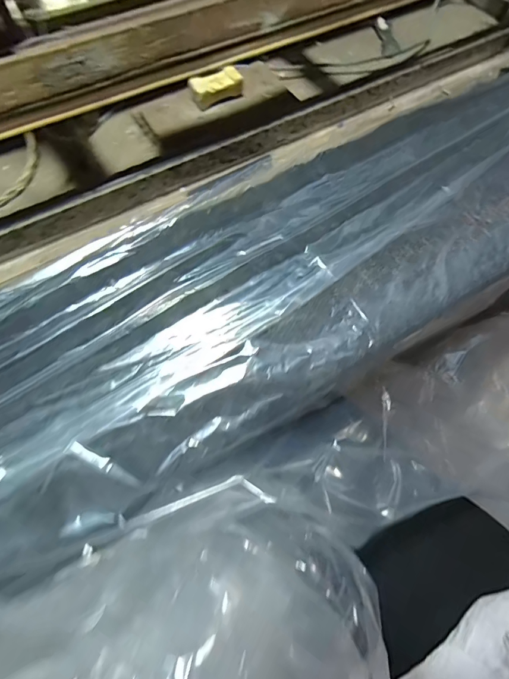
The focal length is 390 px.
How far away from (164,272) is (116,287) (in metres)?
0.04

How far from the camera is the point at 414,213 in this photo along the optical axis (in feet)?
1.15

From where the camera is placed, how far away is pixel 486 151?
38.4 centimetres

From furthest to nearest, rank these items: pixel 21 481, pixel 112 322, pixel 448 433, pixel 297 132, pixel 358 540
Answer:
pixel 448 433 > pixel 297 132 > pixel 358 540 > pixel 112 322 > pixel 21 481

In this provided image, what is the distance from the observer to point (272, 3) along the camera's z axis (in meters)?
0.28

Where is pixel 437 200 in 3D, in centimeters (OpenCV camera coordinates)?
(17.1, -13.0, 36.0)

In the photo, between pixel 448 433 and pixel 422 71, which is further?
pixel 448 433

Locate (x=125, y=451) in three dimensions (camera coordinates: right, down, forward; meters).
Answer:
(-0.088, 0.076, 0.262)

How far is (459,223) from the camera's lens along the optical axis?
1.152ft

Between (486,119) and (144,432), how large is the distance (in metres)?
0.45

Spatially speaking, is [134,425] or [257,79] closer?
[134,425]

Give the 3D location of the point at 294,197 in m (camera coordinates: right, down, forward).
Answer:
(0.037, -0.130, 0.353)

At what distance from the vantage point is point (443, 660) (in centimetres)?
27.1

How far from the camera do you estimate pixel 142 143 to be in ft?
1.24

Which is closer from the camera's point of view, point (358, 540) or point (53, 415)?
point (53, 415)

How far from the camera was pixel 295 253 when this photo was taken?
330mm

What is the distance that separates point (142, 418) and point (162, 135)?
0.26 m

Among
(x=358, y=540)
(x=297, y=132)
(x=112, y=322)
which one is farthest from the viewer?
(x=297, y=132)

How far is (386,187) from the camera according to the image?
1.186 feet

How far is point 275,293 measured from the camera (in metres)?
0.31

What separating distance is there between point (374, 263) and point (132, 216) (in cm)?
21.6

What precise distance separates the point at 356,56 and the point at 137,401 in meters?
0.45

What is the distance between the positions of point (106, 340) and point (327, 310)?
173mm
